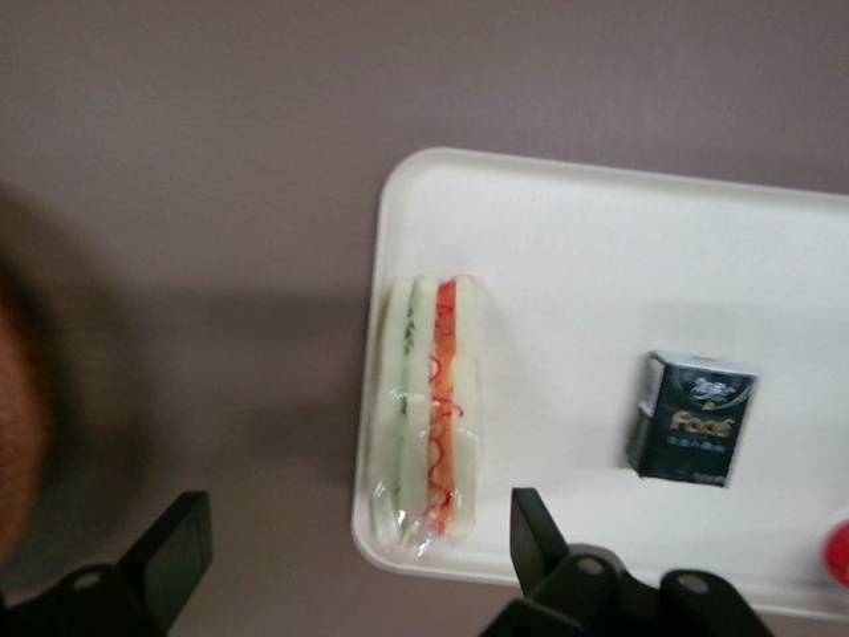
To bring the sandwich near x=427, y=413 to the tray near x=557, y=239, is the motion to the right or to the left in the image?
(1) left (2) right
2
With fingers that open to 0.094 m, is the sandwich near x=427, y=413 too wide for the gripper to close around it?
(1) No (2) Yes
1
Up or down in the image: which way must the tray near x=557, y=239 move to reach the sandwich near x=427, y=413?
(1) down (2) up
1
